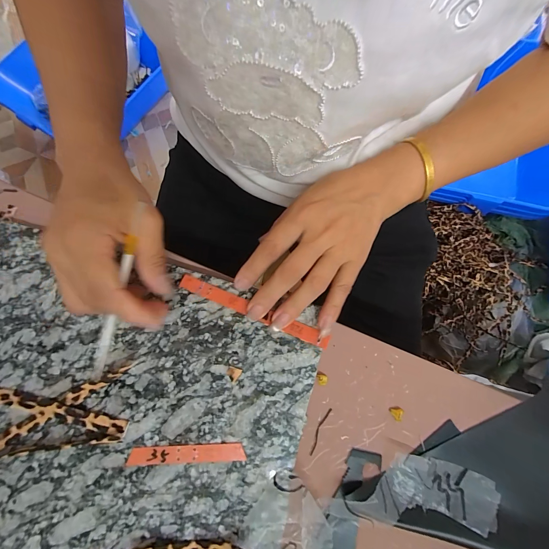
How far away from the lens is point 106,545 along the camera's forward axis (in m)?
0.194

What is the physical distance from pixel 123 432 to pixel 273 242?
0.602ft

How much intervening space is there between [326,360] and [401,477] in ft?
0.316

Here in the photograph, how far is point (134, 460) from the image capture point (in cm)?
20.6

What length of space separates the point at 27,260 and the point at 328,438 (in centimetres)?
30.2

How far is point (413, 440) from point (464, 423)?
4.3 cm

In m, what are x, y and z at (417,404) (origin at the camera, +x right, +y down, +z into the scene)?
(0.115, 0.105, 0.224)

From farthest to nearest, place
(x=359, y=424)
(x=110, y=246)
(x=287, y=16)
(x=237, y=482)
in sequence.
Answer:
(x=359, y=424) > (x=237, y=482) > (x=110, y=246) > (x=287, y=16)

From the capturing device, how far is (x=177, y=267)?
243 mm

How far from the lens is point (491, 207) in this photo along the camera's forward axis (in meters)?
0.781

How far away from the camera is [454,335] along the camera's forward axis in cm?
78.1

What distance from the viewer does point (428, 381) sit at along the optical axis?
227 mm

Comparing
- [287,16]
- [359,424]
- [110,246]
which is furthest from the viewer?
[359,424]

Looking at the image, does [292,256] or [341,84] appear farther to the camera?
[292,256]

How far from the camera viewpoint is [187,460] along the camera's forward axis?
0.676ft

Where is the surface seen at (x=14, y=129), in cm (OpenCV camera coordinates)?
(-104.9, -58.6, 112.0)

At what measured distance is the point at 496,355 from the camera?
0.756 metres

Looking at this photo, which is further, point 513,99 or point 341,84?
point 513,99

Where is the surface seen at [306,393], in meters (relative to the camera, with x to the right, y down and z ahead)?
(0.025, 0.092, 0.215)

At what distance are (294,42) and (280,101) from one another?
3.3 cm

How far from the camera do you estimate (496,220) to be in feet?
3.032

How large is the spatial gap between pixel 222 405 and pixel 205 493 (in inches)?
2.34

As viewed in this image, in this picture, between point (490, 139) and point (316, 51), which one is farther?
point (490, 139)
